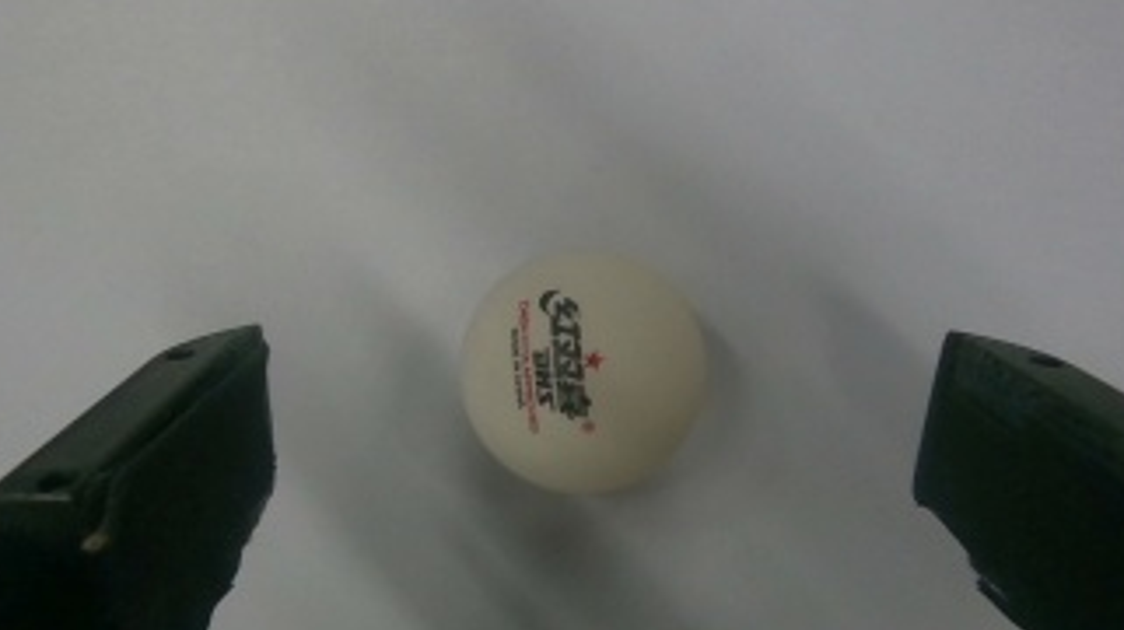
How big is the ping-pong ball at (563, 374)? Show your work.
True size ≈ 3.8 cm
Endpoints: (463, 374), (705, 374)
Size in pixels = 705 − 463 = 242 px
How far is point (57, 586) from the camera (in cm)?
6.1
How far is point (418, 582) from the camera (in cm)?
14.0
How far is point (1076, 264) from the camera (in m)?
0.15
